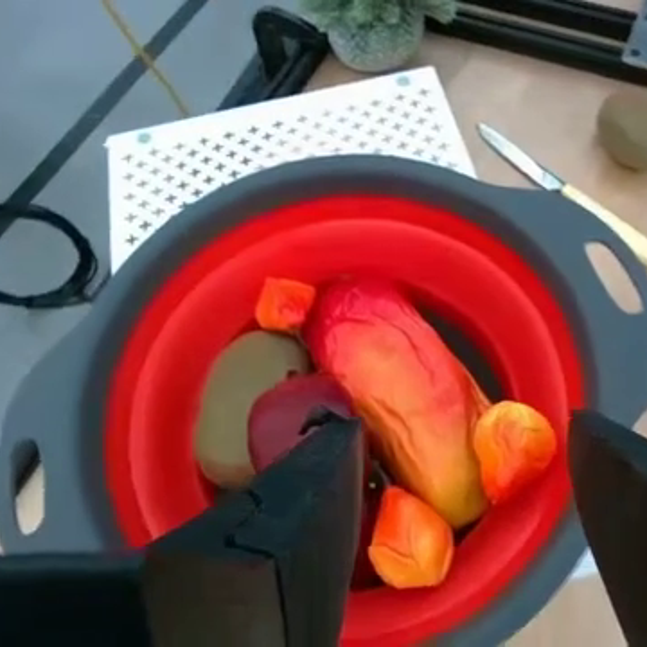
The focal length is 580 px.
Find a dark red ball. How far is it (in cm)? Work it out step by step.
Position in the image: (301, 412)
Opposite edges: (249, 439), (339, 387)
Apparent size = sqrt((339 - 249)^2 + (439 - 387)^2) = 104 px
True size: about 3.5 cm
Distance from the camera = focal length * true size / apparent size = 580 * 3.5 / 104 = 19.5 cm
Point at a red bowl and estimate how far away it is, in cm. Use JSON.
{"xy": [527, 324], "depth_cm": 24.6}
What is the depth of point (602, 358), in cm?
20.5
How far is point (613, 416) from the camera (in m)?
0.196
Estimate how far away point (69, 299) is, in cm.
141.7
